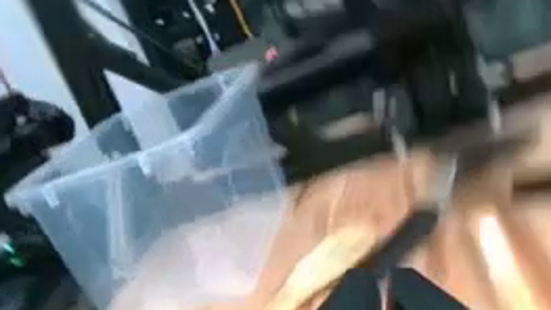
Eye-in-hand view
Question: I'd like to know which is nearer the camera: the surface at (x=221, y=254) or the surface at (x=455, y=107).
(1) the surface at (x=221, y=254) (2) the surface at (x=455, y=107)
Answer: (1)

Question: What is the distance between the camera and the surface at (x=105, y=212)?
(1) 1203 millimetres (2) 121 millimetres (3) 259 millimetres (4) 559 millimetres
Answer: (4)

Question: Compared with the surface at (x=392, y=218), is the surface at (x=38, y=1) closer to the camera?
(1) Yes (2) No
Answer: (2)

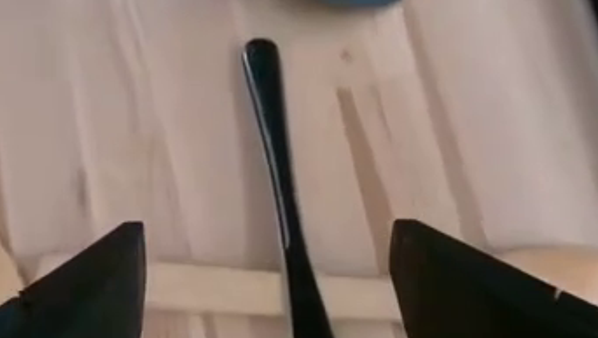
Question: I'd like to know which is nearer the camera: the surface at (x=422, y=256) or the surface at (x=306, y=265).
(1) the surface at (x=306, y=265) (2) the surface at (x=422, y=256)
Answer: (2)

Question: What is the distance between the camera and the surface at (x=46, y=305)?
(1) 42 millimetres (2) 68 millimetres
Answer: (2)

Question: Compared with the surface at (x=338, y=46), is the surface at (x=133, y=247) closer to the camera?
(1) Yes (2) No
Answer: (1)

